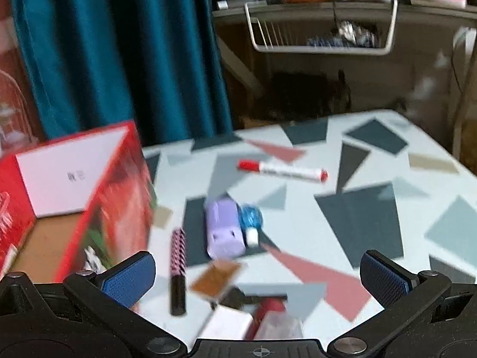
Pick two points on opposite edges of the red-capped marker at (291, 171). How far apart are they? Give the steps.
Actual span: about 15.3 cm
Opposite edges: (237, 165), (328, 176)
Span in pixels = sqrt((328 - 237)^2 + (176 - 165)^2) = 92 px
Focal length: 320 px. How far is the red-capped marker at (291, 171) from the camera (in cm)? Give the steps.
Depth = focal length * actual span / span in pixels = 320 * 15.3 / 92 = 53.2 cm
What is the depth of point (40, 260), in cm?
36.5
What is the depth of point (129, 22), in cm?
60.3
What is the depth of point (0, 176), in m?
0.37
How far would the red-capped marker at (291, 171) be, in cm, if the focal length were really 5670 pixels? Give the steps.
Depth = focal length * actual span / span in pixels = 5670 * 15.3 / 92 = 942.9 cm
